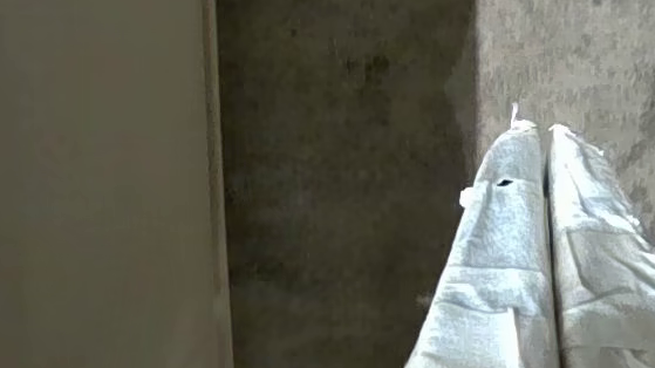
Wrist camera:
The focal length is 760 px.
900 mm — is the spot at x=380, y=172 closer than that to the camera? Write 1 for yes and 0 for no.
1
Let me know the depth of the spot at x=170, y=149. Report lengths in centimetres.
Estimated at 32.8 cm.
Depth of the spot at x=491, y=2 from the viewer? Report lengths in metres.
That's 0.509 m.
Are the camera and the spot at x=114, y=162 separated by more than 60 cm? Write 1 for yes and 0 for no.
0
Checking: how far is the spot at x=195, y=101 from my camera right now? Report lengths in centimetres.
The camera is 35.7 cm from the spot at x=195, y=101.
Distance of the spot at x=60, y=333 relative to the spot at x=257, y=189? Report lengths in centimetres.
Around 32.2 cm.
